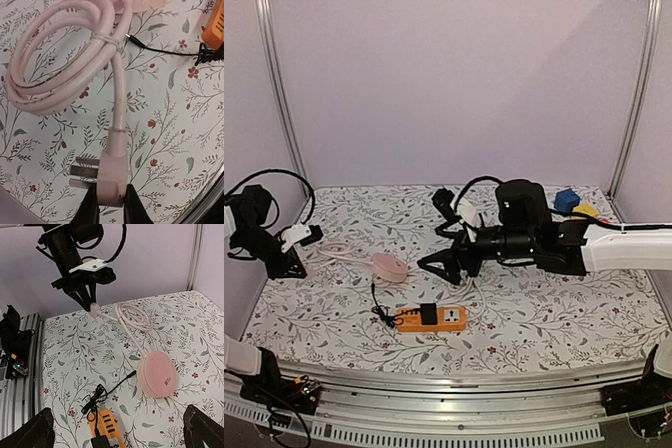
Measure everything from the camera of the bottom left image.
**For the TCP to reach the strip located at column 106, row 429, what translation is needed in the TCP frame? A rough figure will do.**
19 millimeters to the left, 182 millimeters down and 101 millimeters forward.

**What is the separation between the fingertips and the plug located at column 95, row 309? A rough figure will do.**
297 millimeters.

